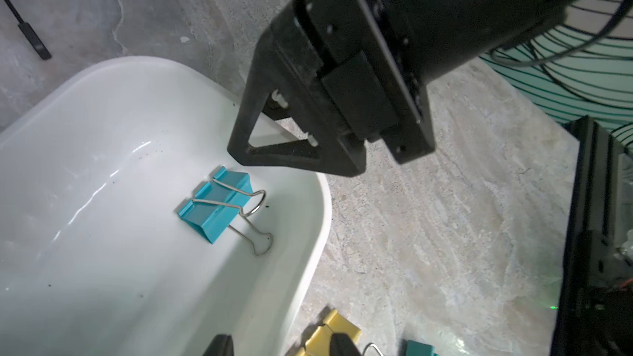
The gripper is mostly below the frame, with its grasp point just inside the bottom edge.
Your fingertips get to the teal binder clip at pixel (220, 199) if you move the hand four centimetres left, one centimetre up and ten centimetres forward.
